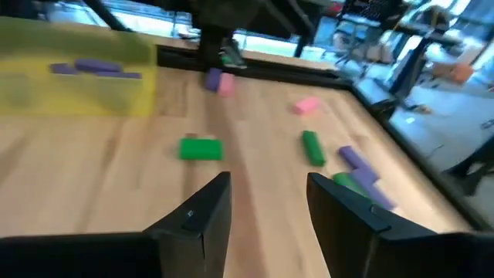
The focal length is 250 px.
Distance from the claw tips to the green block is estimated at 254 millimetres.
